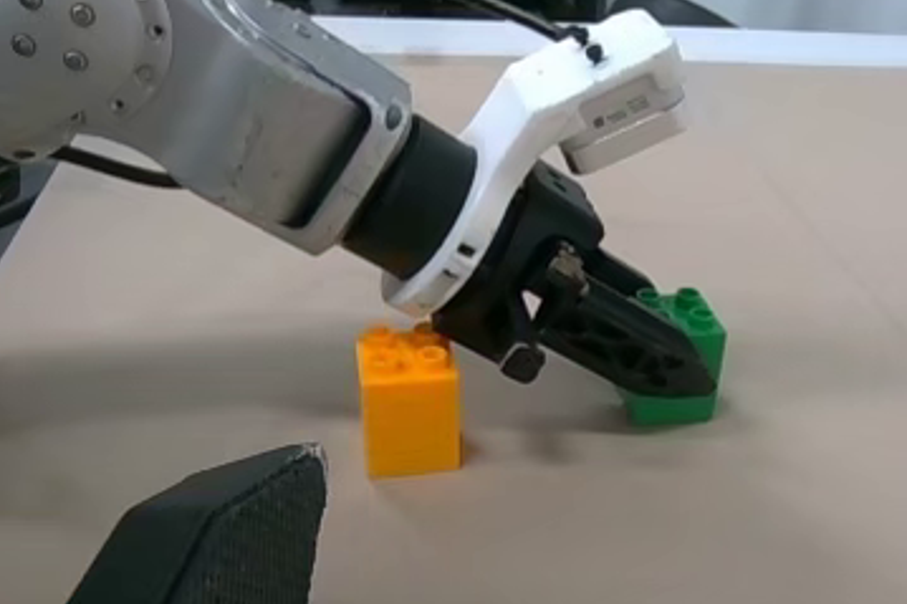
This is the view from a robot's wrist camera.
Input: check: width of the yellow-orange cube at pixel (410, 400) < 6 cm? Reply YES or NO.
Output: YES.
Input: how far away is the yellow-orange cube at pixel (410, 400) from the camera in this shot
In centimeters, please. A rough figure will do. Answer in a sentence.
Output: The range from the camera to the yellow-orange cube at pixel (410, 400) is 32 cm.
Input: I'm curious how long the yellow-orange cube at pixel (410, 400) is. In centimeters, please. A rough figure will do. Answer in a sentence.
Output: At its longest, the yellow-orange cube at pixel (410, 400) measures roughly 5 cm.
